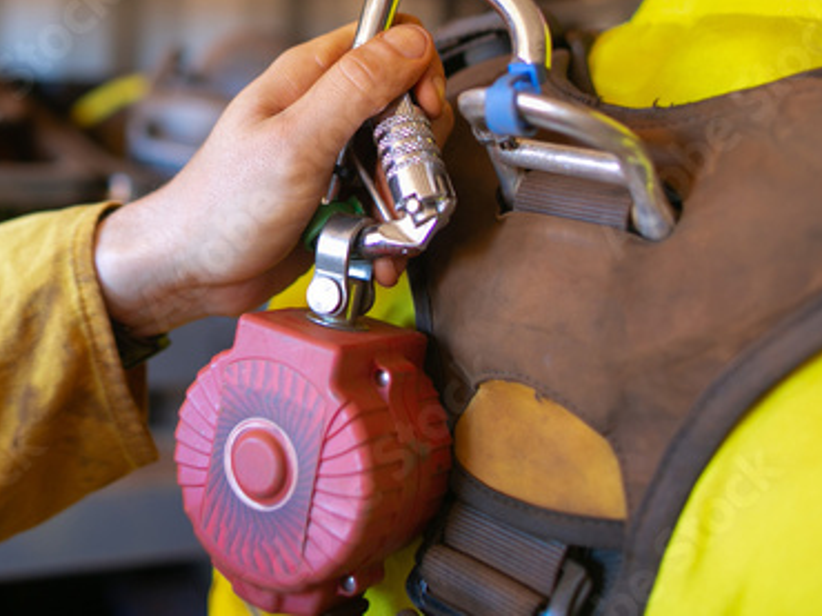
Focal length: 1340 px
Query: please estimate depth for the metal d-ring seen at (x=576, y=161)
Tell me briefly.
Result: About 18.2 in from the camera.
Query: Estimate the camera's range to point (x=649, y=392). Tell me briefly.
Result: Approximately 17.6 in.
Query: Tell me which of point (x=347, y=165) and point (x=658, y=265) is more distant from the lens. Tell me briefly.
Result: Looks like point (x=347, y=165).
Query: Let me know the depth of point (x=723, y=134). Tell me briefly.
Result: About 18.2 in.
